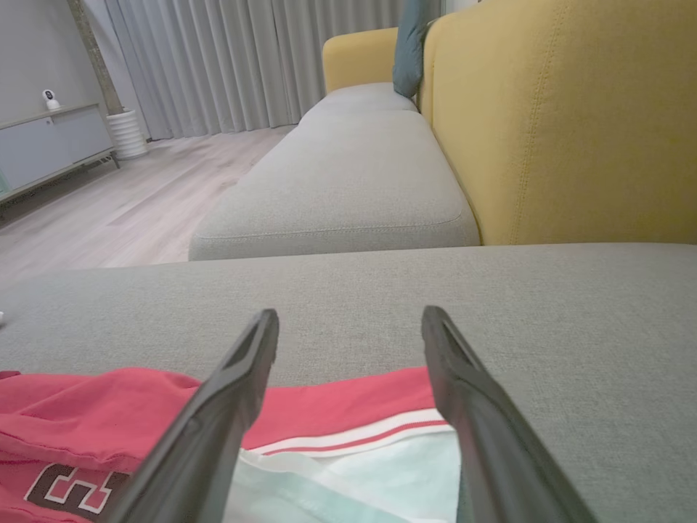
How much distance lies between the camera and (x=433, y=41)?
1.452 m

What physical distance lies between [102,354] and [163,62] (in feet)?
13.423

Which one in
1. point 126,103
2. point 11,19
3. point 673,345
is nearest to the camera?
point 673,345

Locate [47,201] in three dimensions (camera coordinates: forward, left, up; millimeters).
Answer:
(2339, 2002, 401)

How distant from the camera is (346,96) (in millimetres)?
2132

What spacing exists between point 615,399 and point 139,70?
449.4cm

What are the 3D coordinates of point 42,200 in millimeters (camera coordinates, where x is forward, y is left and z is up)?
(2387, 2080, 420)

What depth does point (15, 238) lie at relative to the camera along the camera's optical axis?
1798 mm

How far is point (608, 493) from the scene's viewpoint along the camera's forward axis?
18.7 cm

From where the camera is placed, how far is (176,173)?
2544 mm

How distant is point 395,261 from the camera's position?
0.437 m

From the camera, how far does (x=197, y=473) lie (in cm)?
5.9

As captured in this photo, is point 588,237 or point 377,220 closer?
point 588,237

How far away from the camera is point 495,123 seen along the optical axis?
1.931ft

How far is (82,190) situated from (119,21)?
1992 millimetres

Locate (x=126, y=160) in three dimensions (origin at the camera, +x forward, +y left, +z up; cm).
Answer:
(317.6, 195.7, 89.2)

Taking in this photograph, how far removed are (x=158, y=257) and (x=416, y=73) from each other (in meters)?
1.356

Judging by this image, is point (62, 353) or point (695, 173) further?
point (695, 173)

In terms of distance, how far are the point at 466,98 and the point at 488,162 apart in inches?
10.24

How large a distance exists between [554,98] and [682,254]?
0.797 feet

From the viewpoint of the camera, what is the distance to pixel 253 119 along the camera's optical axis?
12.248 feet

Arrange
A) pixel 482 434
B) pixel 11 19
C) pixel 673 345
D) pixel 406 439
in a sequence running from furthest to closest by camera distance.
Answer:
pixel 11 19
pixel 673 345
pixel 406 439
pixel 482 434

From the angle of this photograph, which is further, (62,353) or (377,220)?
(377,220)
